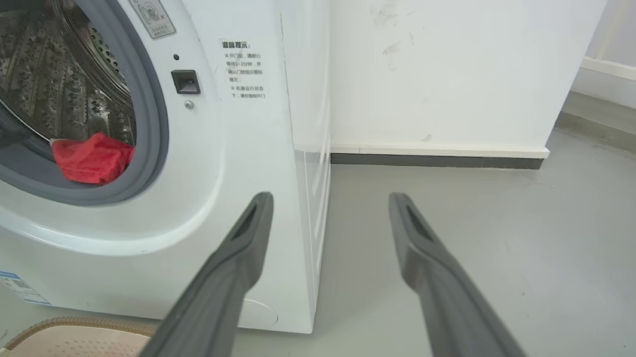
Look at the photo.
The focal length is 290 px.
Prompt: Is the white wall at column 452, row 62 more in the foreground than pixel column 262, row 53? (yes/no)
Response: No

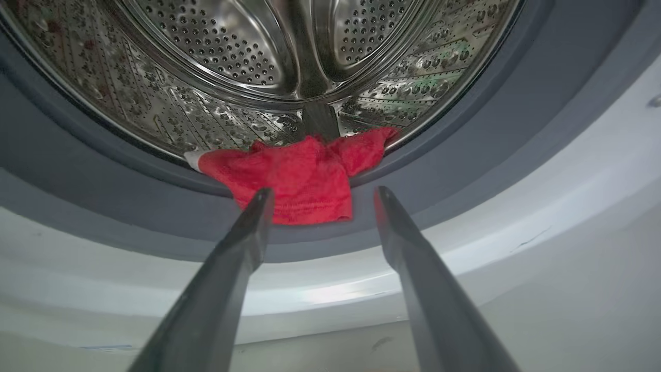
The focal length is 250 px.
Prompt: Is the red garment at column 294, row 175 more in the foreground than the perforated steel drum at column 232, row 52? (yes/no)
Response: Yes

